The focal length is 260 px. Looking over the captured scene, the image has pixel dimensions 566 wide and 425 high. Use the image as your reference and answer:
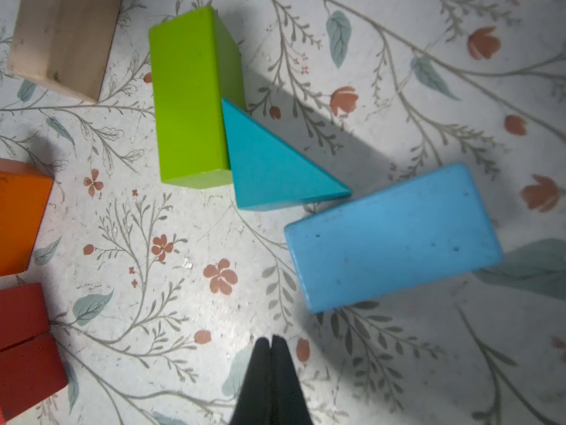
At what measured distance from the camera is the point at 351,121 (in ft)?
0.37

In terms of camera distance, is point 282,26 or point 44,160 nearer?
point 282,26

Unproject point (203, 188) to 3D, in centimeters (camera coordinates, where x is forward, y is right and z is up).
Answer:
(12.5, -3.9, 1.1)

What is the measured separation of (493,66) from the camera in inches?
3.95

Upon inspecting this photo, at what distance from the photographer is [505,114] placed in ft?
0.33

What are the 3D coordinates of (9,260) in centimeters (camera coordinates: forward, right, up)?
(14.6, -16.0, -2.6)

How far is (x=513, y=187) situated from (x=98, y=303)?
0.659 ft

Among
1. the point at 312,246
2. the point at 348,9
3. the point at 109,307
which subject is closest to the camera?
the point at 312,246

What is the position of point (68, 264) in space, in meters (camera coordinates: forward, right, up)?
(0.149, -0.127, -0.028)

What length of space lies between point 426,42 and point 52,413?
263 mm

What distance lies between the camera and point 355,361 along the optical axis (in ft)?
0.36

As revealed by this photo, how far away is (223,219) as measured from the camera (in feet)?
0.41

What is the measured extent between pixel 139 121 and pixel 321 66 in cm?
10.0

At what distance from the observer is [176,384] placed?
0.428ft

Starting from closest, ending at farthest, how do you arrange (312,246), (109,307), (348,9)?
1. (312,246)
2. (348,9)
3. (109,307)

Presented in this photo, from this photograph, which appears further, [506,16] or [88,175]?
[88,175]

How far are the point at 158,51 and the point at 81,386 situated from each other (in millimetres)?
170

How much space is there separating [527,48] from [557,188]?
1.93 inches

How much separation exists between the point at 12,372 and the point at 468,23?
25.5 centimetres

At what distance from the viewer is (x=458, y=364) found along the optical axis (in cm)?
10.2

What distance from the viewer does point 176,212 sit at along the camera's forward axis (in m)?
0.13

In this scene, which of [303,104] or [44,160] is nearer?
[303,104]

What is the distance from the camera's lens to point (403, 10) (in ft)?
0.35
